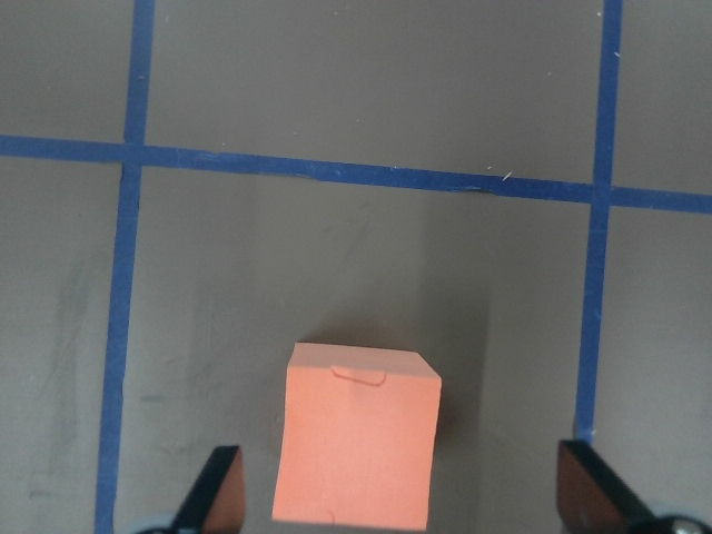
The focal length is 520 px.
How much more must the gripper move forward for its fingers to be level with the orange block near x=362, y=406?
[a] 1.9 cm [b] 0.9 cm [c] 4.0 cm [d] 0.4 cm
c

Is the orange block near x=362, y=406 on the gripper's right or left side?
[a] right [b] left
b

